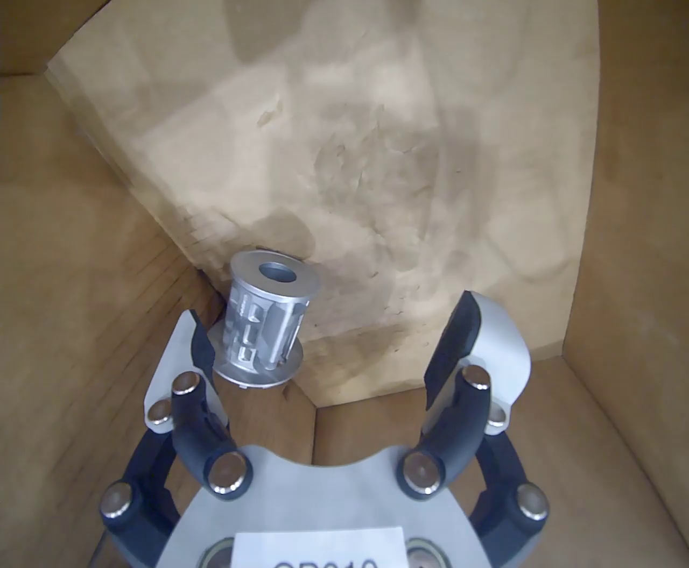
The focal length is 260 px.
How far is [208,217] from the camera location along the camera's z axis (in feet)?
0.582

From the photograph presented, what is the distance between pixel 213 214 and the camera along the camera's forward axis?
17.6cm

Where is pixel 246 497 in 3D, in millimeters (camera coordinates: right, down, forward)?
(-20, 50, 62)

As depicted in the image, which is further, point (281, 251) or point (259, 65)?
point (281, 251)

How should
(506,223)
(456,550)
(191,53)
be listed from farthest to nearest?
1. (506,223)
2. (191,53)
3. (456,550)

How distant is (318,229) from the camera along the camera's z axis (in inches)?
7.17

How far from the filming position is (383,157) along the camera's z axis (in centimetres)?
15.5

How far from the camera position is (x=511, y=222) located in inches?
6.97

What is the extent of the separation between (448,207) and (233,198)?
14.3 centimetres

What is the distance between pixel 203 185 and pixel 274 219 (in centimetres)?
4.8

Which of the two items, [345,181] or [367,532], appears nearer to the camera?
[367,532]

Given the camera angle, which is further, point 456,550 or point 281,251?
point 281,251

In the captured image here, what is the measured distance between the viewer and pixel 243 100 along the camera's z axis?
0.138 metres

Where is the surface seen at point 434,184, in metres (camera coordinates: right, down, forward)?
(0.065, -0.065, 0.163)

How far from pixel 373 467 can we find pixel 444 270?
0.165m

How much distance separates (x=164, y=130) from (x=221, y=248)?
79 mm

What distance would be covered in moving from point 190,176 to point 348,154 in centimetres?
9.9

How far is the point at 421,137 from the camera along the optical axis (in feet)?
0.486

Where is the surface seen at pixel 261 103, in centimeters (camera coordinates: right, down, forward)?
(-3.9, -10.1, 13.8)

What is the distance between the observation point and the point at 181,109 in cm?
13.9

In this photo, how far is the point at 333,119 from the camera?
14.3 cm

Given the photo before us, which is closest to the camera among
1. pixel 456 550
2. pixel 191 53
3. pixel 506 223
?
pixel 456 550
